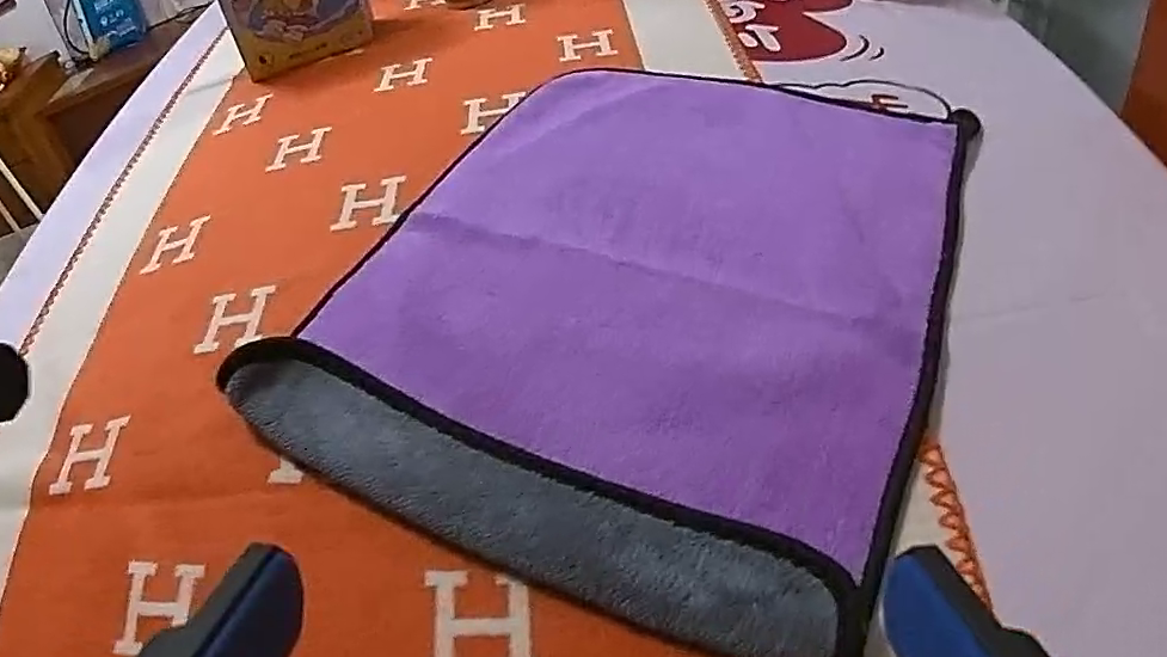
With respect to the purple towel at (639, 357), what is the relative position of the grey underside at (719, 595) along the camera's left/right, up/down and forward/back axes?
A. 0.9 inches to the left; 3.1 inches up; 3.2 inches back B. 0.9 inches to the right; 3.1 inches up; 3.2 inches back C. 0.9 inches to the left; 3.1 inches down; 3.2 inches back D. 0.9 inches to the right; 3.1 inches down; 3.2 inches back
Answer: D. 0.9 inches to the right; 3.1 inches down; 3.2 inches back
Is the width of the grey underside larger than 3 inches?
A. No B. Yes
Answer: A. No
